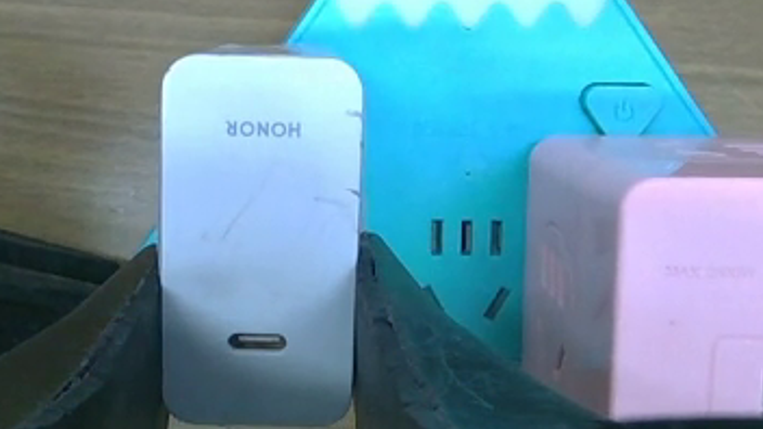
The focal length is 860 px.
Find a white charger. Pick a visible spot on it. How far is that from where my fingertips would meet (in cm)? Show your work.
Where the fingertips would meet: at (262, 260), depth ≈ 14.9 cm
White charger: at (261, 122), depth ≈ 12.3 cm
Ahead = object depth - fingertip depth = 12.3 - 14.9 = -2.6 cm
Right of the fingertips ≈ 0.1 cm
Down from the fingertips ≈ -2.3 cm
Straight-line distance = √(ahead² + right² + down²) = √((-2.6)² + 0.1² + (-2.3)²) = 3.5 cm
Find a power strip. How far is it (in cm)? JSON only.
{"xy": [714, 278], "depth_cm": 11.8}
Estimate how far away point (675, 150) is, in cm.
15.0
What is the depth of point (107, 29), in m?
0.230
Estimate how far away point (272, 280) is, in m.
0.124
